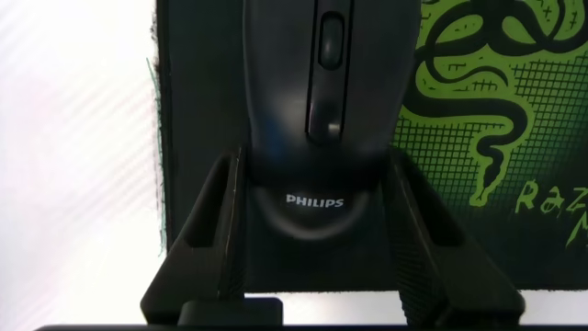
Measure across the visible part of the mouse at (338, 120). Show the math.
Physical size ~ 5.0 cm
Edge pixels: (249, 120), (396, 120)
Size in the image = 396 - 249 = 147 px
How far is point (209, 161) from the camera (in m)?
0.137
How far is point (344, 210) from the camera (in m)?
0.113
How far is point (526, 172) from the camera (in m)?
0.154
